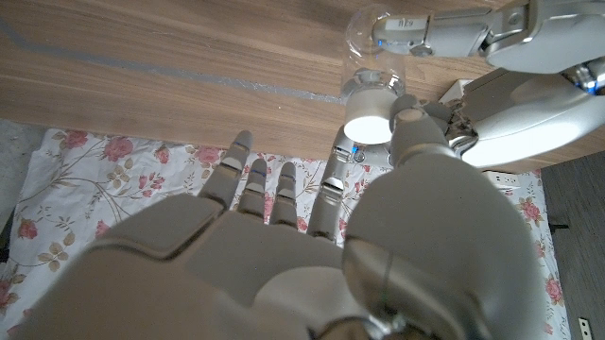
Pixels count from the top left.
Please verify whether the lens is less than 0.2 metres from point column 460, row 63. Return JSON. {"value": false}
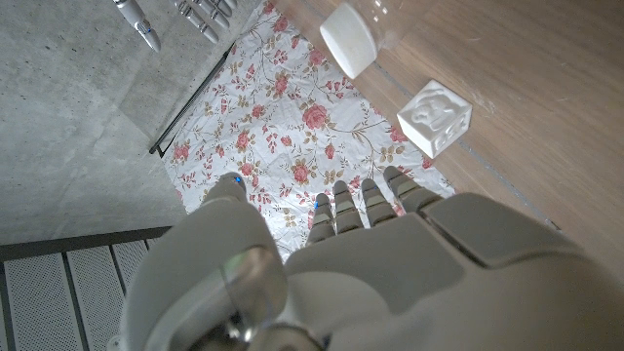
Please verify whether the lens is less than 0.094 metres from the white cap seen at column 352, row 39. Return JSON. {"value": false}
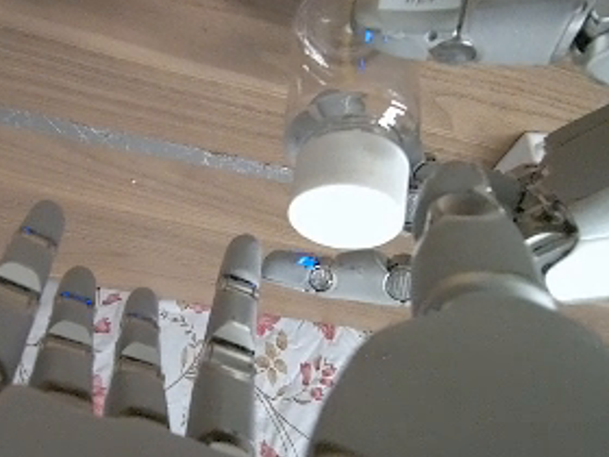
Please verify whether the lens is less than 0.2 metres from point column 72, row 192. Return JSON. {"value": false}
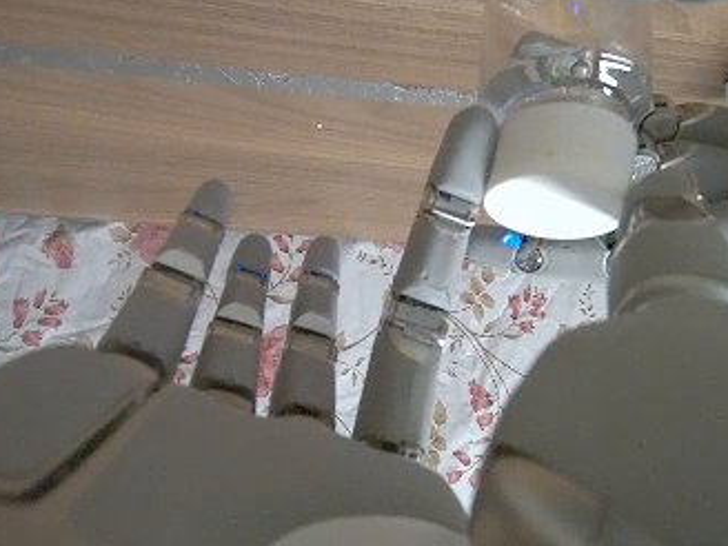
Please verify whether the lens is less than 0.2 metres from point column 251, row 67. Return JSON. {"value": false}
